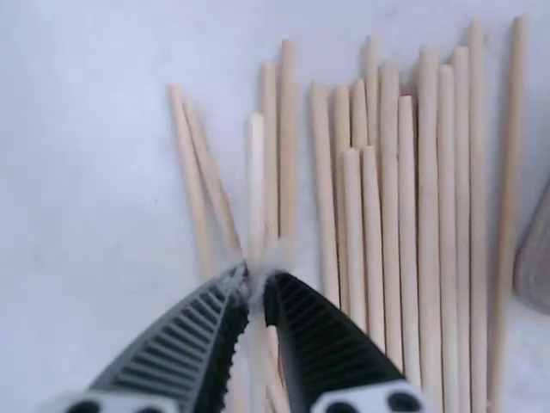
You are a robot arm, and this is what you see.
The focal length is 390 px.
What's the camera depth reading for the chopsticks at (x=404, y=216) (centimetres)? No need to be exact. approx. 14 centimetres
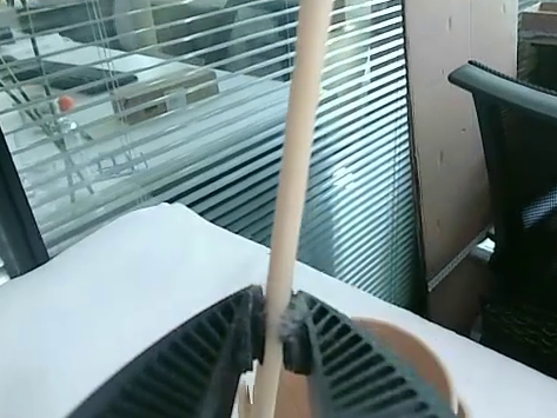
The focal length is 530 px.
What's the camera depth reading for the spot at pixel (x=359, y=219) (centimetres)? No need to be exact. approx. 116 centimetres
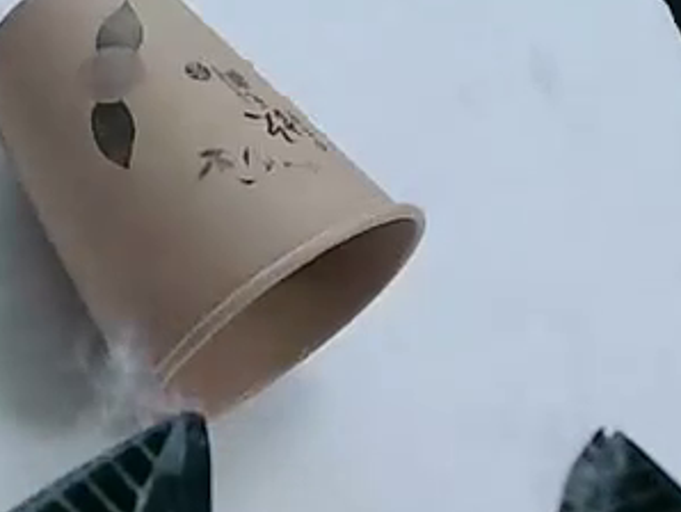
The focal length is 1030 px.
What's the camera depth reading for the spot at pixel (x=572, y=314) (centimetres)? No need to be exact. approx. 30 centimetres
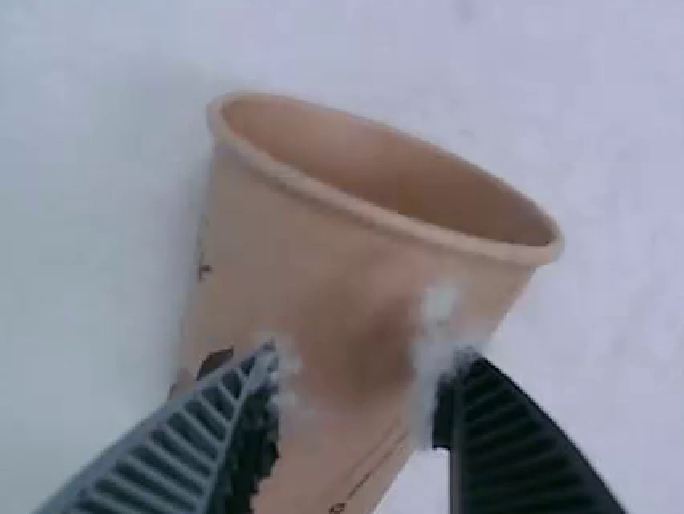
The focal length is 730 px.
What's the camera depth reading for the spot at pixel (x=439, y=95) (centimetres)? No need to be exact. approx. 17 centimetres
